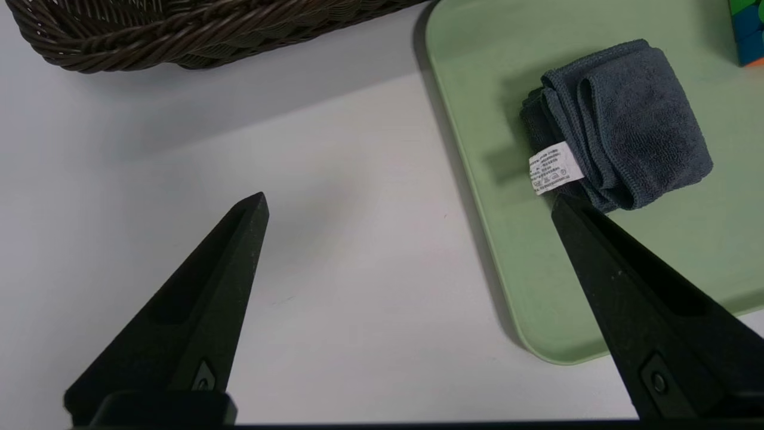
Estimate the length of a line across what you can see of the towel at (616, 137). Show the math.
True size ≈ 9.7 cm
Edges: (582, 58), (645, 205)
Size in pixels = √((645 - 582)² + (205 - 58)²) = 160 px
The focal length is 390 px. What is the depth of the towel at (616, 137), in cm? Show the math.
Depth = focal length × true size / size in pixels = 390 × 9.7 / 160 = 23.6 cm
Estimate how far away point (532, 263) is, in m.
0.268
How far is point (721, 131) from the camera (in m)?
0.267
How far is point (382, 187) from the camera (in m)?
0.276
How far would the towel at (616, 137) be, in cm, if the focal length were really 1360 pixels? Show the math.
Depth = focal length × true size / size in pixels = 1360 × 9.7 / 160 = 82.4 cm
